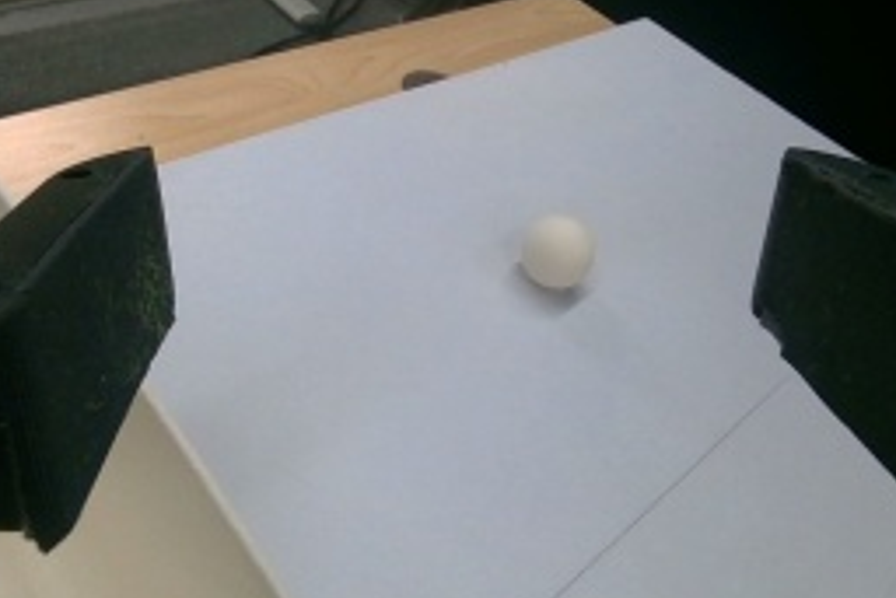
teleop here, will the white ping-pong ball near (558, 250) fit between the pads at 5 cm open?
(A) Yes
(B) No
(A)

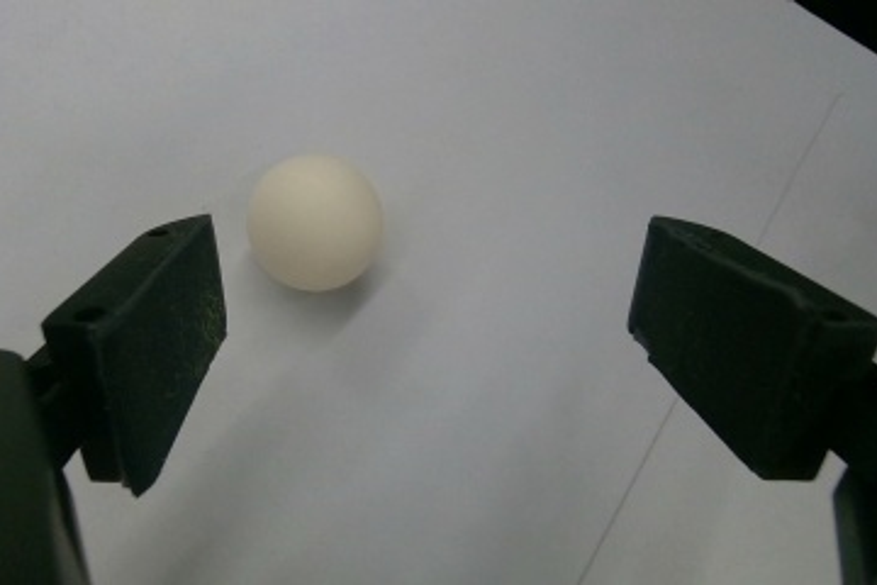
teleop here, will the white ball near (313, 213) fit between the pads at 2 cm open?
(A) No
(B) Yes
(A)

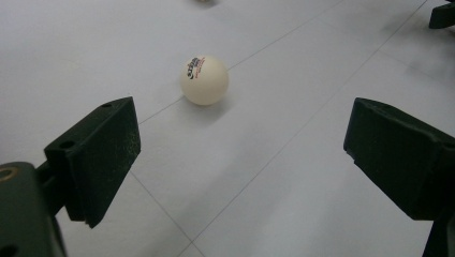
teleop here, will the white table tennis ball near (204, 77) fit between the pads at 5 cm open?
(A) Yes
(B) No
(A)

